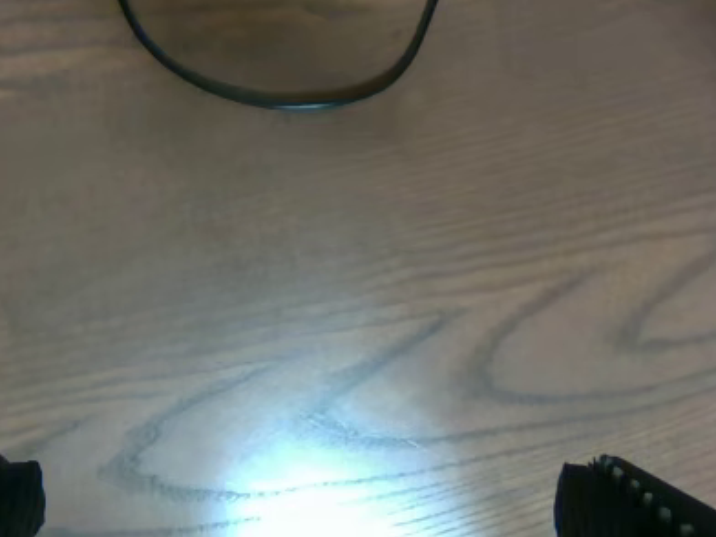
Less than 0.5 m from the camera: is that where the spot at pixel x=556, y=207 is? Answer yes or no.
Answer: Yes.
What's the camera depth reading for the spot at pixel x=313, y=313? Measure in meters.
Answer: Approximately 0.338 m.
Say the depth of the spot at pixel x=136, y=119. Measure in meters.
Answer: Approximately 0.319 m.
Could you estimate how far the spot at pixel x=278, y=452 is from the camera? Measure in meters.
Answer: Approximately 0.335 m.
